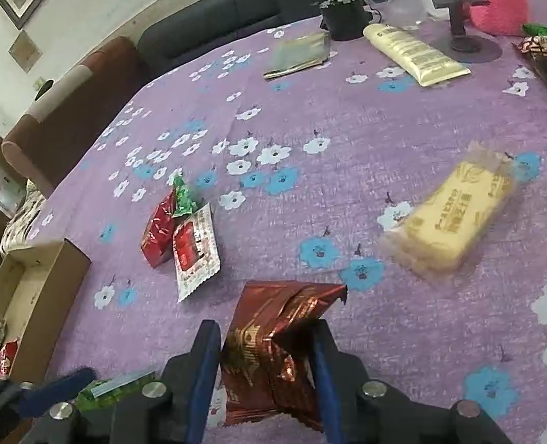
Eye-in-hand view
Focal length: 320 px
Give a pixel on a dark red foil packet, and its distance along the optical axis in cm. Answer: <275, 351>, 9.9 cm
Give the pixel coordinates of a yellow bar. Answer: <454, 217>
